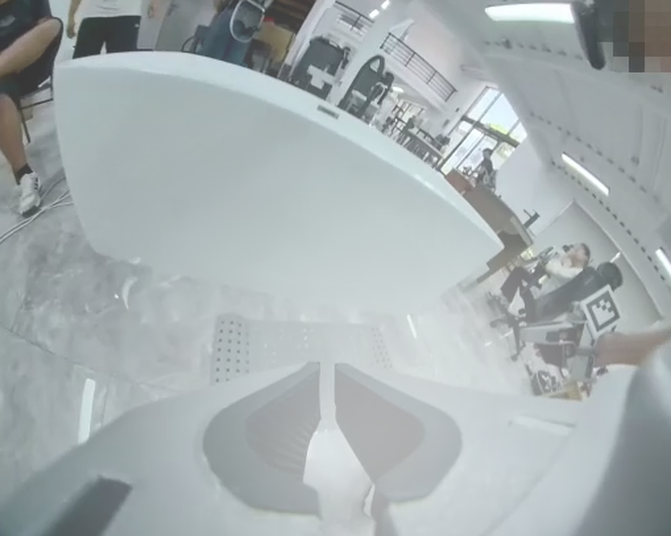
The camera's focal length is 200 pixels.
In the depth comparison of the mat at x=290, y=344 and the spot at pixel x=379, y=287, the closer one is the mat at x=290, y=344.
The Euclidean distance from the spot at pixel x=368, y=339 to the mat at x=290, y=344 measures 32.8 cm.
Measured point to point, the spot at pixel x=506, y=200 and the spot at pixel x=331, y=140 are 622.8 cm apart.
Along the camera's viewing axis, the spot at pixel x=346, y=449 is 46.5 cm out.
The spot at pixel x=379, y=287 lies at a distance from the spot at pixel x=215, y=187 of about 62.2 cm.
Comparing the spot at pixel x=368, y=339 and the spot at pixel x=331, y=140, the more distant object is the spot at pixel x=368, y=339.
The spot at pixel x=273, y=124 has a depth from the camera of 30.3 cm.
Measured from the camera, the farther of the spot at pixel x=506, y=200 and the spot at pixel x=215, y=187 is the spot at pixel x=506, y=200.
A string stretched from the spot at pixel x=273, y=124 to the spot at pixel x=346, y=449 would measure 82.8 cm.
